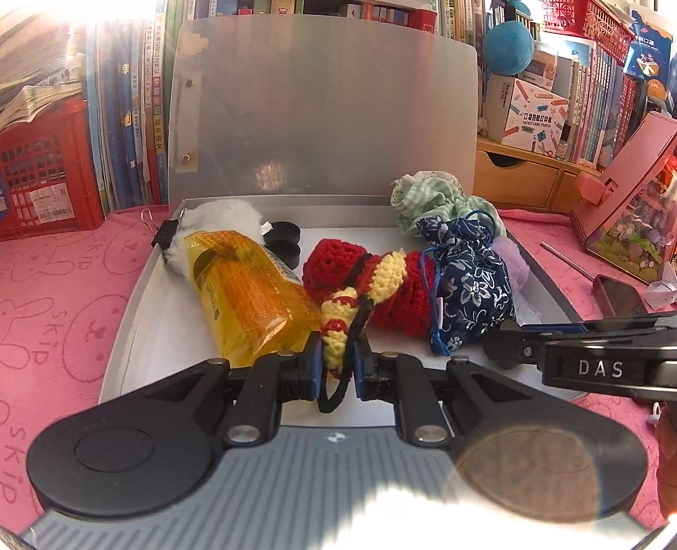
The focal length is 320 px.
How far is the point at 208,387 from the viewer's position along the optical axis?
0.075 meters

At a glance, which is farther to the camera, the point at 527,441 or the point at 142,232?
the point at 142,232

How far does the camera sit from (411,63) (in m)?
0.274

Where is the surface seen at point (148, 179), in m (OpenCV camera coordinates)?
(-0.202, -0.092, 0.285)

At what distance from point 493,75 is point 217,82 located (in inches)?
13.93

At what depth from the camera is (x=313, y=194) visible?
284 mm

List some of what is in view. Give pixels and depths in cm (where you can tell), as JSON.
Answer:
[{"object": "red crate", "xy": [38, 169]}, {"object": "yellow packet", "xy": [250, 296], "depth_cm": 15.1}, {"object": "open grey box", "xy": [127, 322], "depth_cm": 14.5}]

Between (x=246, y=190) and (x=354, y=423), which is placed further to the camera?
(x=246, y=190)

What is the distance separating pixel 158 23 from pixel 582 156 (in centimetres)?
66.4

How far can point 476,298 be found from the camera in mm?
182

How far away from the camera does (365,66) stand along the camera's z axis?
27.2 centimetres

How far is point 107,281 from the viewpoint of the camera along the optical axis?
210mm

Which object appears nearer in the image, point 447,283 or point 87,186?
point 447,283

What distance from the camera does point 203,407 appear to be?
6.8cm

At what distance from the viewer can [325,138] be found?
11.60 inches

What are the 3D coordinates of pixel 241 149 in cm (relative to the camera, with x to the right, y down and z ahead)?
(-9.2, -11.1, 27.7)

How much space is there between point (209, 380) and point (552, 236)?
44.6 cm

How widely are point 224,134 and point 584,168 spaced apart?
553 millimetres
